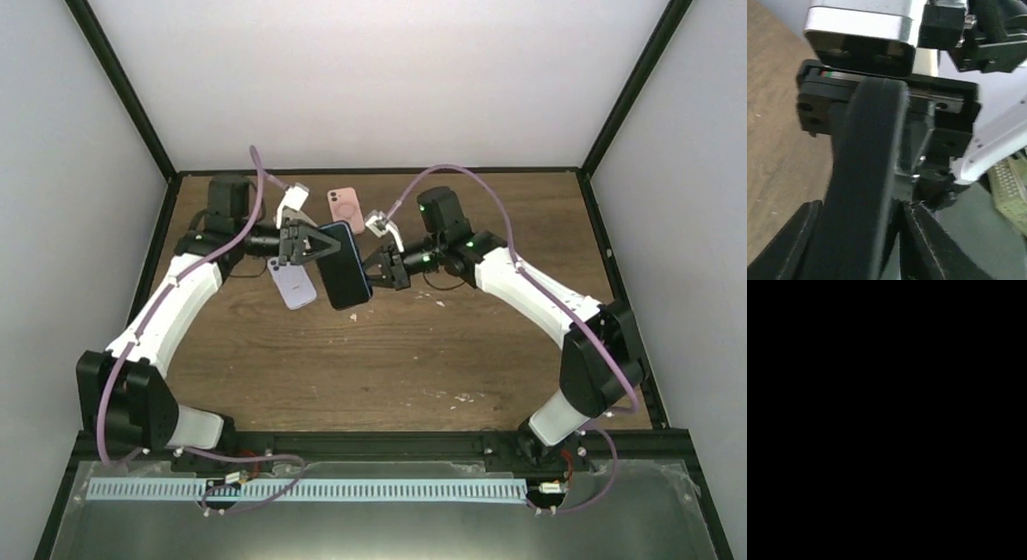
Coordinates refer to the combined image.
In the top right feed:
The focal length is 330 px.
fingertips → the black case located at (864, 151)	32mm
